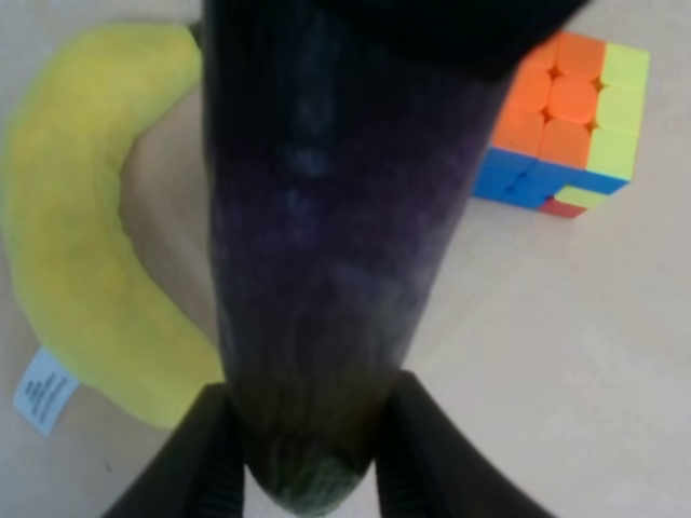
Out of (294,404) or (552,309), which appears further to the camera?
(552,309)

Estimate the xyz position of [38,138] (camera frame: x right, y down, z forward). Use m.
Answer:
(-0.114, -0.049, 0.244)

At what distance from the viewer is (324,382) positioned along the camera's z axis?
9.7 cm

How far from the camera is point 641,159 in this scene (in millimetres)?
310

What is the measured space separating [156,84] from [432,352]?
0.521 ft

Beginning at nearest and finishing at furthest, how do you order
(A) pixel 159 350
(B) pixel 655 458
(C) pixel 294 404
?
1. (C) pixel 294 404
2. (A) pixel 159 350
3. (B) pixel 655 458

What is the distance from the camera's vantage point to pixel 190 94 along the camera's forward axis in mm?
294

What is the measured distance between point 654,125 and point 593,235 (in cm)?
6.3

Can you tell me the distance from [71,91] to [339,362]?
0.673 feet

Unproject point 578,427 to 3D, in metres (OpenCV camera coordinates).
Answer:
(0.096, 0.066, 0.284)

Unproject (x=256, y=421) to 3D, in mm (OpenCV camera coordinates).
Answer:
(-15, 24, 106)

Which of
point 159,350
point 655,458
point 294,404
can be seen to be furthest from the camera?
point 655,458

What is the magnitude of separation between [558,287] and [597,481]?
83 mm

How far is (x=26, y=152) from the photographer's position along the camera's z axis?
0.792 feet

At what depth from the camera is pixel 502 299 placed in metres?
0.292

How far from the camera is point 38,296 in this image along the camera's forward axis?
235mm

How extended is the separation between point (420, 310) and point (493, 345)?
3.7cm

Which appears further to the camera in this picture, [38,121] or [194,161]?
[194,161]

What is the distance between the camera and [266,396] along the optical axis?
10.1 cm

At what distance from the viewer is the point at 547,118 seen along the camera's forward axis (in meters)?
0.251

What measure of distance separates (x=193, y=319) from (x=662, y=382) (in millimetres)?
204

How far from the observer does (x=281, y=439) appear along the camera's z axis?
10.6 cm

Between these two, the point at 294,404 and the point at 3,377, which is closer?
the point at 294,404
